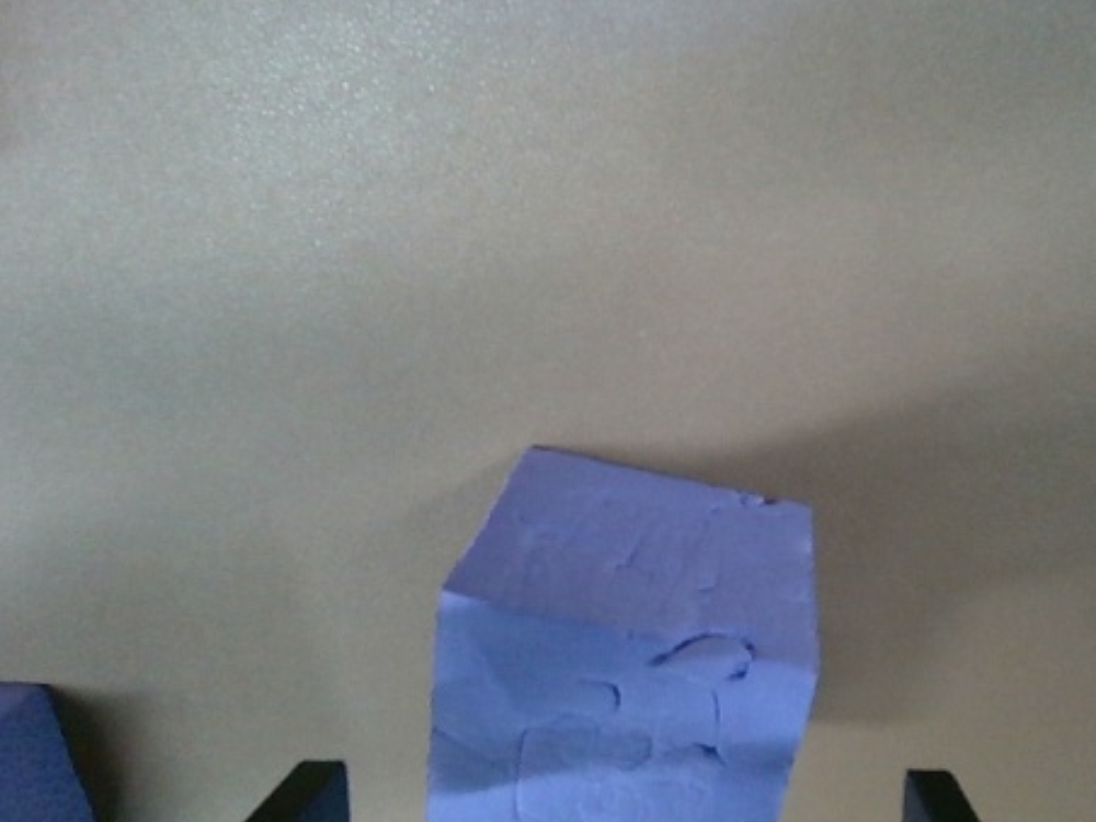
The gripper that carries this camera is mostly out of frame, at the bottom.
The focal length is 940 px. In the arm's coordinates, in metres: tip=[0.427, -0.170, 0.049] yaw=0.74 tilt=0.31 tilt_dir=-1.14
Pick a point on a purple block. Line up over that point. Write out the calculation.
Purple block: at (626, 680)
Going straight down, the gripper lands at: (627, 816)
Error right in the image ≈ 0.002 m
Error up in the image ≈ 0.032 m
Image right, in the arm's axes = (cos(yaw), sin(yaw)) = (cos(0.74), sin(0.74)) = (0.738, 0.674)
Image up, in the arm's axes = (-sin(yaw), cos(yaw)) = (-0.674, 0.738)
Move = error right · image right + error up · image up = 0.002 · (0.738, 0.674) + 0.032 · (-0.674, 0.738) = (-0.020, 0.025) m
New position = tip + move = (0.427, -0.170) + (-0.020, 0.025) = (0.407, -0.145) m
Distance to move = √((-0.020)² + 0.025²) = 0.032 m
Lined up before moving (within 0.02 m)? 0.032 ≥ 0.02, so no
